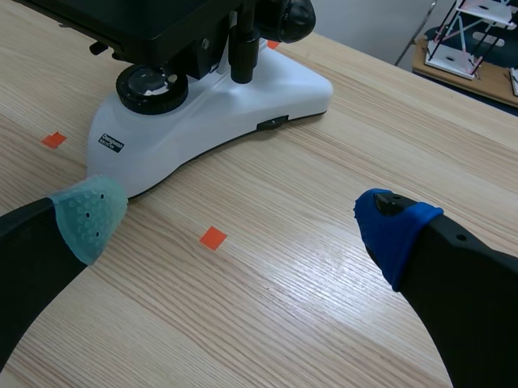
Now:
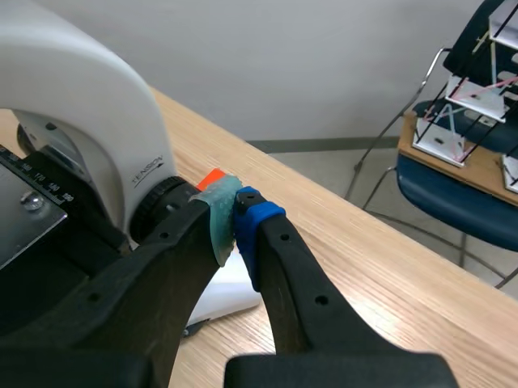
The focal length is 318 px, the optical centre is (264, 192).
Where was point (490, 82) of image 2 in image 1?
out of view
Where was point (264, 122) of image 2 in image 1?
hidden
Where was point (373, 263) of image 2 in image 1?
[406, 96]
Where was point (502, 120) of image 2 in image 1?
[510, 23]
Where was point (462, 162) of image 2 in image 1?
[473, 73]
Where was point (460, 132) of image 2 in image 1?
[469, 51]
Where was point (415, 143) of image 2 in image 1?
[427, 60]
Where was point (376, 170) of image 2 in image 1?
hidden
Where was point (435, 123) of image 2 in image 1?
[445, 43]
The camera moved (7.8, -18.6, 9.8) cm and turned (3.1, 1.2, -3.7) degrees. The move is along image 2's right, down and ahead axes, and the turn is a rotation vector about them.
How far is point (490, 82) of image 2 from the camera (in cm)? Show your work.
Same point in image 1: out of view, so can't triangulate
Depth ≈ 90.8 cm
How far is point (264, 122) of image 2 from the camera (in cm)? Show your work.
Same point in image 1: hidden, so can't triangulate
Depth ≈ 127.2 cm
